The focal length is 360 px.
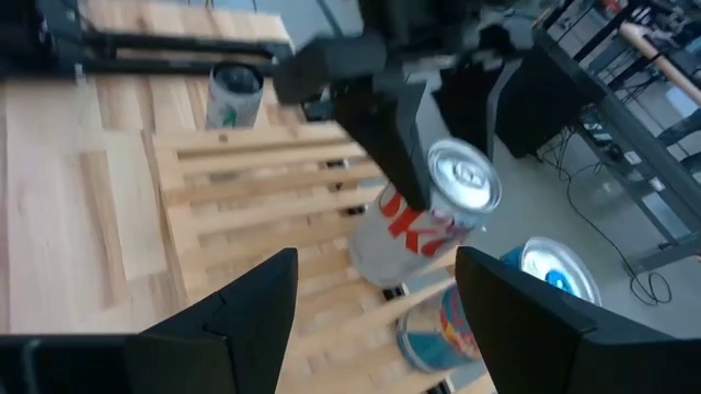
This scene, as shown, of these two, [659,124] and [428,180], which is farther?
[659,124]

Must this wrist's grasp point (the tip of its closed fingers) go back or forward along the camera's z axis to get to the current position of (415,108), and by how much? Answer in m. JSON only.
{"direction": "forward", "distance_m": 0.072}

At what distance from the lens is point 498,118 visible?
2312 mm

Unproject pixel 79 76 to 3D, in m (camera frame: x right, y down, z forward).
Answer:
(-0.360, -0.165, 0.472)

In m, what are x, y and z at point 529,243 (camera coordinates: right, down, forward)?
(0.099, 0.024, 0.194)

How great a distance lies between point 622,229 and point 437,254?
111.81 inches

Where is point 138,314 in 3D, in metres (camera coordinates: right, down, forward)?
(-0.217, 0.119, 0.365)

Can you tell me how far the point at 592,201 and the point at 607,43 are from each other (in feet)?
3.402

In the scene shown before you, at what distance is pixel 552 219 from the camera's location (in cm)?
215.8

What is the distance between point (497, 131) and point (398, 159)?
2.408m

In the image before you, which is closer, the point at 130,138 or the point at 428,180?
the point at 428,180

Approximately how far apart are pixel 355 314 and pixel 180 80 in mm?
468

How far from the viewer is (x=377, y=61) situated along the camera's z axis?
155mm

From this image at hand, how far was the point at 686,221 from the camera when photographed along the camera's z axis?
1.968 meters

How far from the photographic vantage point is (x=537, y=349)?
69mm

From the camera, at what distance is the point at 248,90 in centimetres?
38.3

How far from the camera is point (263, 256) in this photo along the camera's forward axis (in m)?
0.274

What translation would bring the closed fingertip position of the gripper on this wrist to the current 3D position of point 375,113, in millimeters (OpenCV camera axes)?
(3, -63, 73)

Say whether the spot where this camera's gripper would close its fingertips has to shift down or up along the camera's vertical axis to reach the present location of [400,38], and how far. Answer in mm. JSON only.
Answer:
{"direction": "up", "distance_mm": 100}

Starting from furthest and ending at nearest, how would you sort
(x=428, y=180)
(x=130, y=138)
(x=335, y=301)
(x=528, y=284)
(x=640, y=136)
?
(x=640, y=136)
(x=130, y=138)
(x=335, y=301)
(x=428, y=180)
(x=528, y=284)

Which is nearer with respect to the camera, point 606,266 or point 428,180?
point 428,180

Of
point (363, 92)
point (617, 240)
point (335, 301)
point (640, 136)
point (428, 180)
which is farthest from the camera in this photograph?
point (617, 240)

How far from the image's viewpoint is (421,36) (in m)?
0.183

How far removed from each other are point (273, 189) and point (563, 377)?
0.878 feet

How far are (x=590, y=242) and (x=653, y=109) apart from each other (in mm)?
1117

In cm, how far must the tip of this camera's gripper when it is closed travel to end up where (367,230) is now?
14.9

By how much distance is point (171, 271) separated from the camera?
399mm
